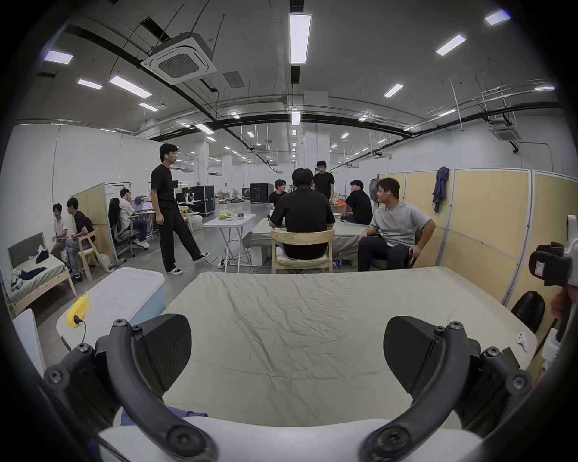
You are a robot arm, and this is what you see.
**Question:** The surface at 315,231 vs the surface at 231,367: is the first one farther from the camera? Reply YES or NO.
**Answer:** YES

**Question:** Depth-wise, which is further back, the surface at 267,247 or the surface at 305,347?
**Answer:** The surface at 267,247

**Question:** Range to the surface at 202,299 (inches)?
**Answer:** 31.3 in

**Question:** Which object, the surface at 186,218 or the surface at 353,278, has more distance to the camera?
**Answer:** The surface at 186,218

**Question:** How far does the surface at 202,299 sit from the surface at 231,367 (inches)?
**Answer:** 18.0 in

